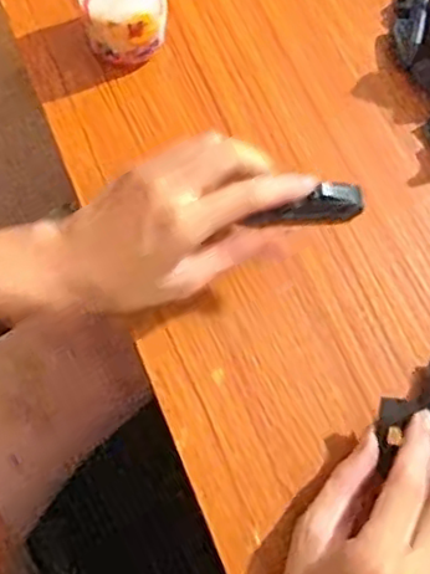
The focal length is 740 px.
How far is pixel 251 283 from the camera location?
1.388ft

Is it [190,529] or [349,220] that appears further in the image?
[190,529]

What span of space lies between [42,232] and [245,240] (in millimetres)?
105

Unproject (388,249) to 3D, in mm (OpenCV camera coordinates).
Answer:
(104, -23, 439)

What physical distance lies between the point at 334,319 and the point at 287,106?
14.2 cm

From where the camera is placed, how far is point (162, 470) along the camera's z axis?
2.114 feet

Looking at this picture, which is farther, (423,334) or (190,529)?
(190,529)

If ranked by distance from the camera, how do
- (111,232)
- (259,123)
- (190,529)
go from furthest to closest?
(190,529) → (259,123) → (111,232)

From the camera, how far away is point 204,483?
15.54 inches

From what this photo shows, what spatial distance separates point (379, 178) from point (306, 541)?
21.0cm

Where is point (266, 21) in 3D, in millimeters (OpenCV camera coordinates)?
(35, -178, 472)

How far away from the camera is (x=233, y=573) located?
383 mm

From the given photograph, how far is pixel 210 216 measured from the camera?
363 mm

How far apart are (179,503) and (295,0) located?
16.01 inches

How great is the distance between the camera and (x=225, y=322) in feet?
1.36

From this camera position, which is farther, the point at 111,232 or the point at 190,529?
the point at 190,529

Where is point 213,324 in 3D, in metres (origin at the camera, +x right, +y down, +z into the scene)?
(-0.001, 0.019, 0.415)

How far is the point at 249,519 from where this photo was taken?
1.278 ft

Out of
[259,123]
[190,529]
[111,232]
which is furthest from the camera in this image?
[190,529]

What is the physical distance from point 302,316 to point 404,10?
216 mm

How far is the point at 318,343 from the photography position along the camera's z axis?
41.8 cm

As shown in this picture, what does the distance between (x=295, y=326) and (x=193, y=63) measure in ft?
0.60

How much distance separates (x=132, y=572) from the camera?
0.62 m
